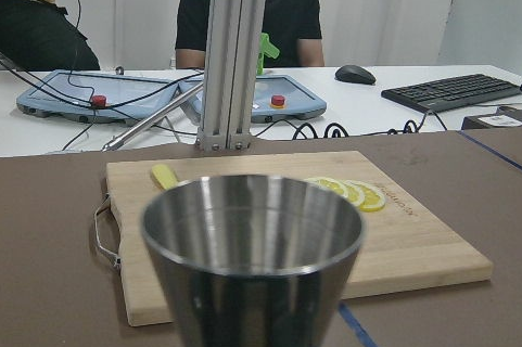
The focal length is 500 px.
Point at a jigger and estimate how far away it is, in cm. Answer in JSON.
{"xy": [253, 253], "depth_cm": 13.4}
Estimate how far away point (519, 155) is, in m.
0.736
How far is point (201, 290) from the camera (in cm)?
9.1
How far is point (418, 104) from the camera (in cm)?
119.7
